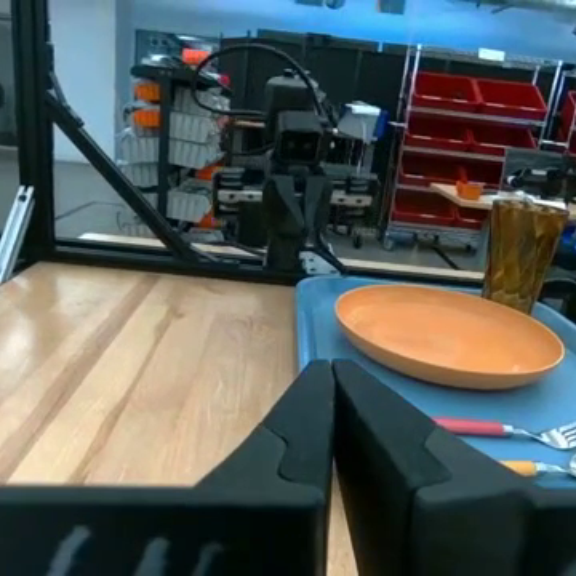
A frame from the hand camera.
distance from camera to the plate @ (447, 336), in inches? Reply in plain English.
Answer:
Seen from the camera, the plate @ (447, 336) lies at a depth of 24.1 inches.
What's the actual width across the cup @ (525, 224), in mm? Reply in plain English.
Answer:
The physical width of the cup @ (525, 224) comes out to 73 millimetres.
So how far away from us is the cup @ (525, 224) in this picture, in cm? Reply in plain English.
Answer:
The range from the camera to the cup @ (525, 224) is 62.2 centimetres.
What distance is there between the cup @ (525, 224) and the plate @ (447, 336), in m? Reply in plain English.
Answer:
From the cup @ (525, 224) to the plate @ (447, 336) it is 0.167 metres.
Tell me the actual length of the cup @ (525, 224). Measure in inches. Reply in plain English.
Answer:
The span of the cup @ (525, 224) along its longest direction is 5.1 inches.
